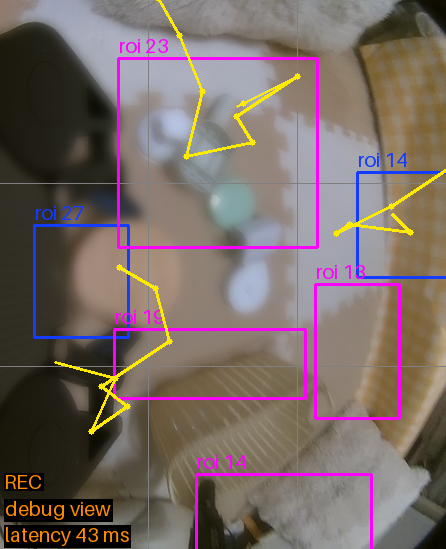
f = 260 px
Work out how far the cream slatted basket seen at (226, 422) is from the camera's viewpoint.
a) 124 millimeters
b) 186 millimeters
b) 186 millimeters
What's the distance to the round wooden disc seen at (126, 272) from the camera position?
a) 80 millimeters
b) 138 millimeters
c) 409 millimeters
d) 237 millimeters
b) 138 millimeters
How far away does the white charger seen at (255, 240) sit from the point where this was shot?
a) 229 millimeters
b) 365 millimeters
a) 229 millimeters
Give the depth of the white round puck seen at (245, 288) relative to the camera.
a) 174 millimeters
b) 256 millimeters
b) 256 millimeters
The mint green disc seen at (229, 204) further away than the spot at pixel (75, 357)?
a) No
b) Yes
b) Yes
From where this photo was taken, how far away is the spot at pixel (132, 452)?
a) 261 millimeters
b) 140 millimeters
a) 261 millimeters
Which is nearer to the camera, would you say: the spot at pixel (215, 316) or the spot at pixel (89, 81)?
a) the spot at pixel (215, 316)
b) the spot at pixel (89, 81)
b) the spot at pixel (89, 81)
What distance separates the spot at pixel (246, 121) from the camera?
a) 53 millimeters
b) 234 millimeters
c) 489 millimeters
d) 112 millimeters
b) 234 millimeters
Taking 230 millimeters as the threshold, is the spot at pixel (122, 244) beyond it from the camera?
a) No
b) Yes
a) No
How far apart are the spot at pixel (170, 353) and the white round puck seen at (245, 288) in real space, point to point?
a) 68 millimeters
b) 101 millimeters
b) 101 millimeters
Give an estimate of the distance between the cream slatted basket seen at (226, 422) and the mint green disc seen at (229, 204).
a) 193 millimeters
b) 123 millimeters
a) 193 millimeters
